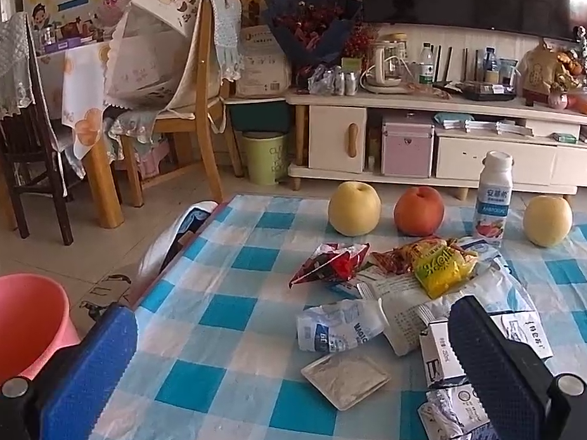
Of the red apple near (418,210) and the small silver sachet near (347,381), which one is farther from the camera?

The red apple

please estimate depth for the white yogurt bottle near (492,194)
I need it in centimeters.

Approx. 49.2 centimeters

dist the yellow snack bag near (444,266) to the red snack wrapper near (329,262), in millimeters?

Approx. 130 millimeters

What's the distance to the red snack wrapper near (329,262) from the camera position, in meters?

Approx. 0.439 meters

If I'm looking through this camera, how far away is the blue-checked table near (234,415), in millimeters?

Approx. 300 millimeters

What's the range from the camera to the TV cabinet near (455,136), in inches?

Approx. 58.6 inches

